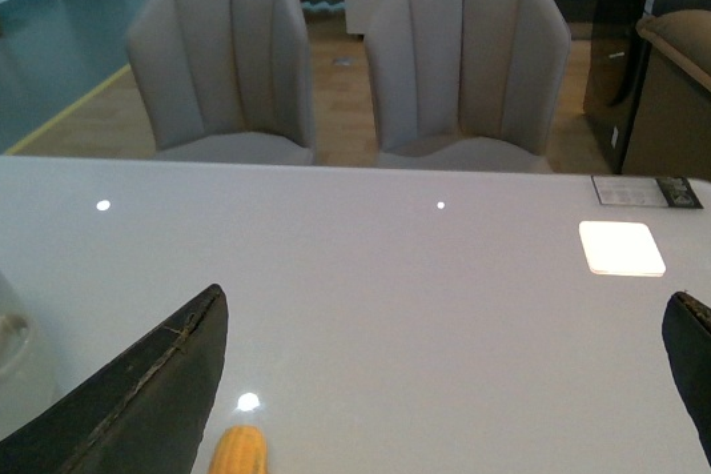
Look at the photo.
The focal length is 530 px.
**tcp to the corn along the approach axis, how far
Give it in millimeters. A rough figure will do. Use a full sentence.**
Counting only the direction the gripper points, the corn is ahead of the jaw tips by 150 mm.

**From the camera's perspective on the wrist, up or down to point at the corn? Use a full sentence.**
In the camera picture, the jaws need to travel toward the corn by going down.

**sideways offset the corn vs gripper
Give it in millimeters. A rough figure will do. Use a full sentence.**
In the left-right direction, the corn is displaced from the claw by 125 mm left.

